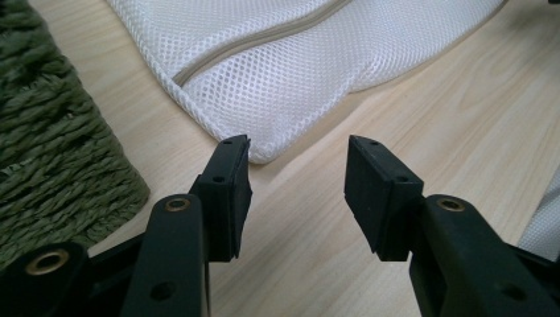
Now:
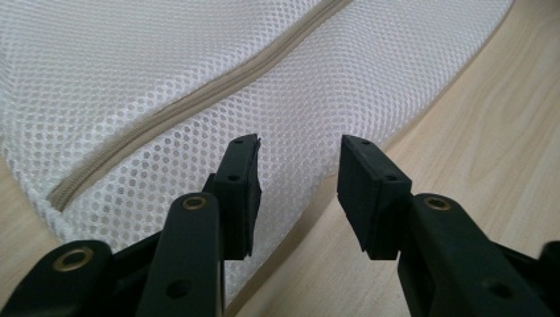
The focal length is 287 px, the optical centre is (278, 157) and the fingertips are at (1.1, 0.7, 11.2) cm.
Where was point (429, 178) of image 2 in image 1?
[429, 103]
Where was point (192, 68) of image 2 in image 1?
[266, 14]
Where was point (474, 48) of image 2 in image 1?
[472, 24]
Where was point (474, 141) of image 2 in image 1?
[466, 84]
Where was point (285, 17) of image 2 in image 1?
out of view
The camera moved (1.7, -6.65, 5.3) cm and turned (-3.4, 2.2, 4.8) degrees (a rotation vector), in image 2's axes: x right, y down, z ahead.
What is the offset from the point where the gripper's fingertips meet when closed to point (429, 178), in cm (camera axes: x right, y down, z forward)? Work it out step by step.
In image 1: (429, 103)
Lens distortion: small
With the camera's turn undone = (429, 103) rotated by (3.4, -2.2, -4.8) degrees = (412, 74)
Shift in y = 74 - 178 = -104 px
Pixels from centre = 74 - 157 = -83 px
Depth = (focal length * move down - pixels from centre * move ahead) / shift = (287 * (-6.65) - (-83) * 5.3) / (-104) = (-1908.55 - (-439.9)) / (-104) = -1468.65 / (-104) = 14.1 cm
Right of the camera = (x - centre x) * depth / focal length = (429 - 278) * 14.1 / 287 = 7.4 cm
Down from the camera = (y - centre y) * depth / focal length = (178 - 157) * 14.1 / 287 = 1.0 cm
Offset = (right, down, depth) - fingertips = (7.4, 1.0, 14.1) - (1.1, 0.7, 11.2) = (6.3, 0.3, 2.9) cm
Would closing now pinch that exact spot? no
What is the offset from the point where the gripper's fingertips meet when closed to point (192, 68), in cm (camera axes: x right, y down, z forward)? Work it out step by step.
In image 1: (266, 14)
Lens distortion: small
With the camera's turn undone = (266, 14) rotated by (3.4, -2.2, -4.8) degrees = (241, -6)
Shift in y = -6 - 68 = -74 px
Pixels from centre = -6 - 157 = -163 px
Depth = (focal length * move down - pixels from centre * move ahead) / shift = (287 * (-6.65) - (-163) * 5.3) / (-74) = (-1908.55 - (-863.9)) / (-74) = -1044.65 / (-74) = 14.1 cm
Right of the camera = (x - centre x) * depth / focal length = (192 - 278) * 14.1 / 287 = -4.2 cm
Down from the camera = (y - centre y) * depth / focal length = (68 - 157) * 14.1 / 287 = -4.4 cm
Offset = (right, down, depth) - fingertips = (-4.2, -4.4, 14.1) - (1.1, 0.7, 11.2) = (-5.3, -5.1, 2.9) cm
Would closing now pinch that exact spot? no
